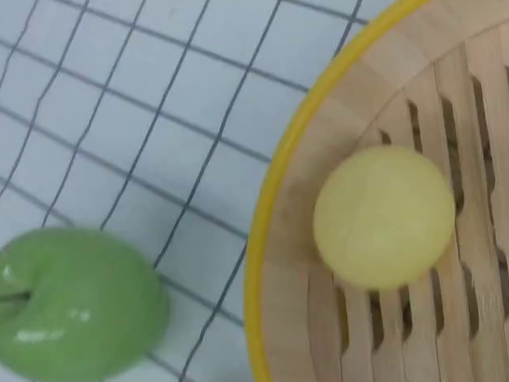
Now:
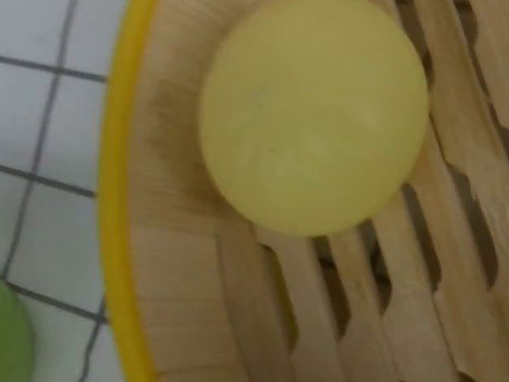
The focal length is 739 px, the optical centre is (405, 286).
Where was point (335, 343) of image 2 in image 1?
[371, 354]
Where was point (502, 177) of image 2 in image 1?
[492, 276]
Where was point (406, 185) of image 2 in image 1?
[433, 268]
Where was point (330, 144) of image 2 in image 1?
[393, 239]
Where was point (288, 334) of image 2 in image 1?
[343, 345]
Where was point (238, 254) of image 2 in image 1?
[323, 289]
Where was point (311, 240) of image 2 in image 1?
[368, 290]
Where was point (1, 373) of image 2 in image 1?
[150, 333]
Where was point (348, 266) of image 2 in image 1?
[389, 310]
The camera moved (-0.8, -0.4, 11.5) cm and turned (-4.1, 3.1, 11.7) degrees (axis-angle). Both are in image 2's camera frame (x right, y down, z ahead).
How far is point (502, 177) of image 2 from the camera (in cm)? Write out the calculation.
Match in image 1: (492, 276)
Lens distortion: small
Without the rotation = (492, 276) rotated by (4.1, -3.1, -11.7) degrees = (443, 210)
Disparity in x = 443 − 502 = -59 px
Pixels from centre = 443 − 405 = 38 px
Depth = (focal length × move right − pixels from centre × move ahead) / disparity = (739 × (-0.8) − 38 × 11.5) / (-59) = (-591.2 − 437) / (-59) = -1028.2 / (-59) = 17.4 cm
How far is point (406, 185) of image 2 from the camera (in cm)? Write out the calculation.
Match in image 1: (433, 268)
Lens distortion: small
Without the rotation = (433, 268) rotated by (4.1, -3.1, -11.7) degrees = (384, 214)
Disparity in y = 214 − 185 = 29 px
Pixels from centre = 214 − 286 = -72 px
Depth = (focal length × move down − pixels from centre × move ahead) / disparity = (739 × (-0.4) − (-72) × 11.5) / 29 = (-295.6 − (-828)) / 29 = 532.4 / 29 = 18.4 cm
